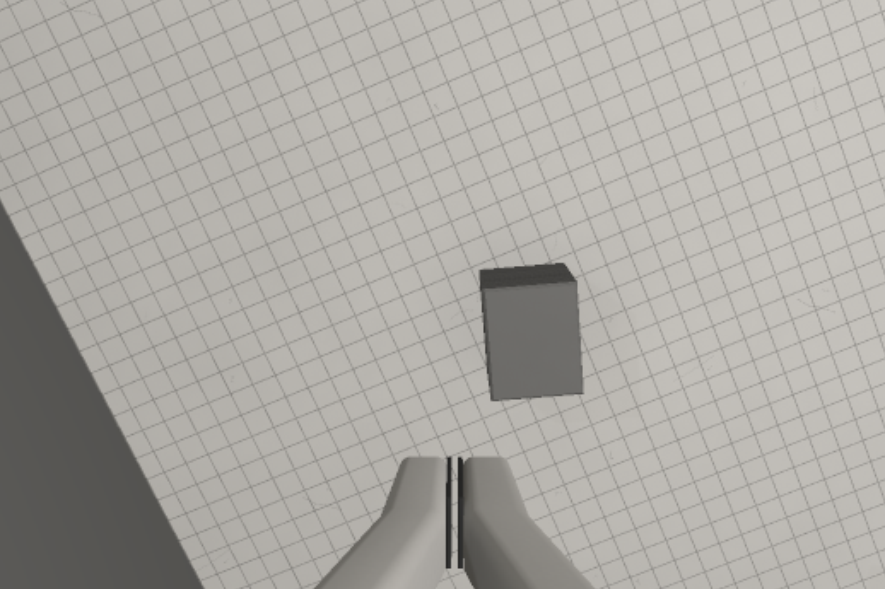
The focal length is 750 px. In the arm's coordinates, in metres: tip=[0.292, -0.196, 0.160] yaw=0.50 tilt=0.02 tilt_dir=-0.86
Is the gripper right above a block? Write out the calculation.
Block: at (532, 332)
Going straight down, the gripper lands at: (453, 251)
Offset right in the image ~ 0.034 m
Offset up in the image ~ -0.026 m
Image right, in the arm's axes = (cos(yaw), sin(yaw)) = (cos(0.50), sin(0.50)) = (0.878, 0.479)
Image up, in the arm's axes = (-sin(yaw), cos(yaw)) = (-0.479, 0.878)
Move = offset right * image right + offset up * image up = 0.034 * (0.878, 0.479) + (-0.026) * (-0.479, 0.878) = (0.042, -0.007) m
New position = tip + move = (0.292, -0.196) + (0.042, -0.007) = (0.334, -0.203) m
Distance to move = sqrt(0.042**2 + (-0.007)**2) = 0.043 m
Lined up (within 0.02 m)? 0.043 >= 0.02, so no
